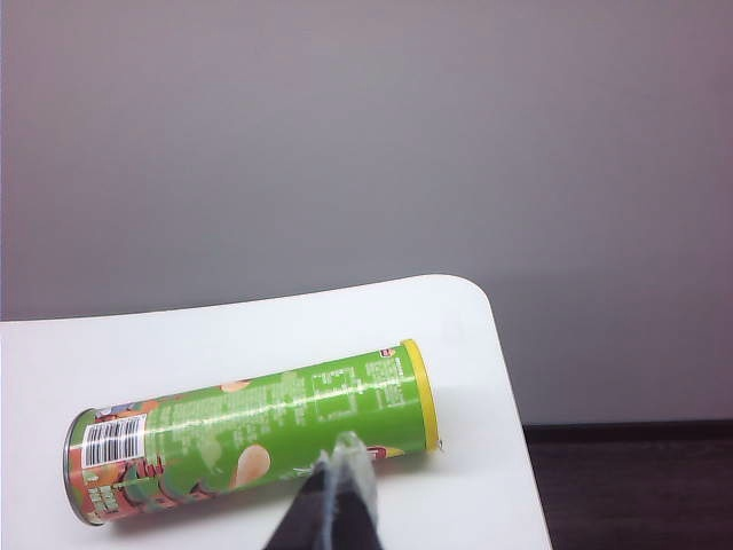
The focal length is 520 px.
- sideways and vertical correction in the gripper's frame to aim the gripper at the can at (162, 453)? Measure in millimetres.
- Left: 110 millimetres / down: 154 millimetres
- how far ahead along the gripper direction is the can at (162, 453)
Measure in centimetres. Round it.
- 13 centimetres
